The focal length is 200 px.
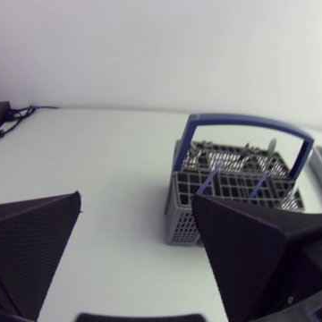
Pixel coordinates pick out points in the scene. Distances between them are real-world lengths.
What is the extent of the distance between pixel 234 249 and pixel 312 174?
2.051 ft

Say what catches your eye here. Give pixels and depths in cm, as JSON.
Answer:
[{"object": "basket", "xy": [238, 193], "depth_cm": 28.4}]

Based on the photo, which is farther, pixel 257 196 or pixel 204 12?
pixel 204 12

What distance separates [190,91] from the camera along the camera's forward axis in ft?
2.115

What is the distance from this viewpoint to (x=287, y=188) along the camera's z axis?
0.969 feet

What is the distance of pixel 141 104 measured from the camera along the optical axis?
67.0 cm

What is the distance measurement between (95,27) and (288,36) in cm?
63.7

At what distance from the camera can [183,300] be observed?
0.261 meters

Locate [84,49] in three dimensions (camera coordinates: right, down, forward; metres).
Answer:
(-0.231, -0.343, 0.525)

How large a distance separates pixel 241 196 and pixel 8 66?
80.4 cm

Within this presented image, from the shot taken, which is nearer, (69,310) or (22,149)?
(69,310)

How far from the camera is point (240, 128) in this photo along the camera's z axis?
652mm

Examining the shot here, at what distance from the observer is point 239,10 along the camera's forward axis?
45.3cm

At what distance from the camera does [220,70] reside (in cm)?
59.4

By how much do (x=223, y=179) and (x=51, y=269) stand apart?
0.274 m

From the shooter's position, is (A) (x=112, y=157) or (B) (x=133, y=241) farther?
(A) (x=112, y=157)

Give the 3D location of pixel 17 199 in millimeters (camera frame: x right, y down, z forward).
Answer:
(-305, 91, 352)

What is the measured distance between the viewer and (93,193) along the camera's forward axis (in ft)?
1.315
